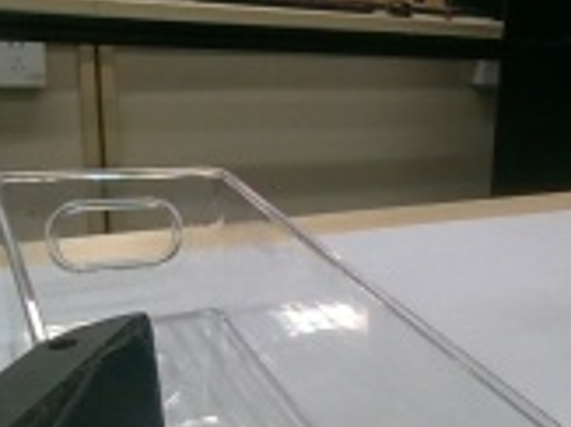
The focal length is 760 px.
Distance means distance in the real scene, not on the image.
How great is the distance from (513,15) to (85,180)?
4.359ft

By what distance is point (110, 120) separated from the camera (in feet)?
5.228

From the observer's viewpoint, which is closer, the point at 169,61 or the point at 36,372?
the point at 36,372

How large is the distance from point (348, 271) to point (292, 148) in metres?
1.552

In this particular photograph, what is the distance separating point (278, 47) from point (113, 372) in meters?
1.223

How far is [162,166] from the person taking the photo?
5.460ft

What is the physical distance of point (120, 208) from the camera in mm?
368

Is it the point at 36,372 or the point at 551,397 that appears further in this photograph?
the point at 551,397

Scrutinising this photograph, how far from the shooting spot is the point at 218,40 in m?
1.220

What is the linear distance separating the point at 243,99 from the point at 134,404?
1644mm

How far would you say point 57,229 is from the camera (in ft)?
1.178

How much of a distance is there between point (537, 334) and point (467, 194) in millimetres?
1759

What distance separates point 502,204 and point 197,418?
448 millimetres

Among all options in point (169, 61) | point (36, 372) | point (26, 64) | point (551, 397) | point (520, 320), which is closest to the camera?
point (36, 372)

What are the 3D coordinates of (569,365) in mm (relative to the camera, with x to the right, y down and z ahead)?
(135, 72, 341)

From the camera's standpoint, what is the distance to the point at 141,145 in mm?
1637

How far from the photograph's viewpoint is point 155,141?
1.649 metres

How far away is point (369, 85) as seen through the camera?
184.1cm

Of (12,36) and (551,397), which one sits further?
(12,36)

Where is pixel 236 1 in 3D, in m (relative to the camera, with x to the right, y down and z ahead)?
(-0.098, -0.478, 1.846)

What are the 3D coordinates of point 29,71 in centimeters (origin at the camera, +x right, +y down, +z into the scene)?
(-43.1, -24.1, 147.5)

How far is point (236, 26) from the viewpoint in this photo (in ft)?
4.026

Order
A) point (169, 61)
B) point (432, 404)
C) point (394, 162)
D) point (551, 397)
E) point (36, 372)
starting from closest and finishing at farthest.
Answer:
1. point (36, 372)
2. point (432, 404)
3. point (551, 397)
4. point (169, 61)
5. point (394, 162)
